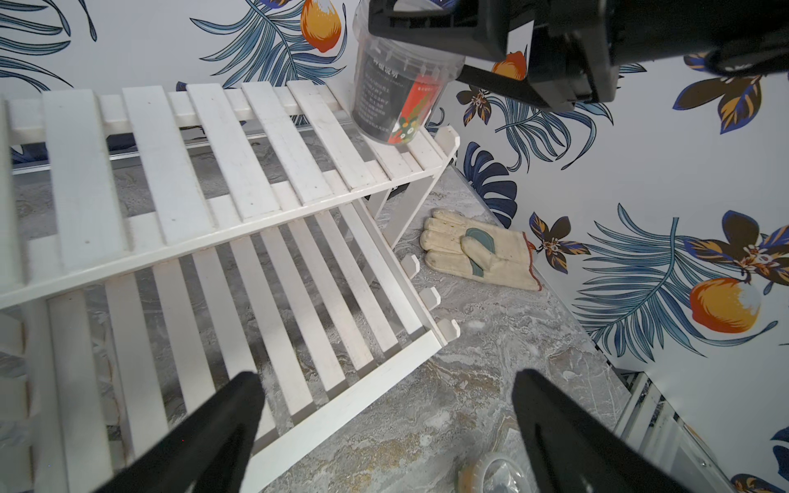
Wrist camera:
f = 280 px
Question for the scene: gripper goes 30 centimetres ahead in its facing direction — is the seed container at column 396, row 93 still beyond it? Write 1 for yes and 0 for no.
Answer: 0
how far sideways is the seed container at column 396, row 93 from the tool tip
(Unit: cm) Digits only. Positive means left.
Answer: -0.5
For pointing straight at the seed container at column 396, row 93, is the needed shift up or down in the camera frame?
Answer: up
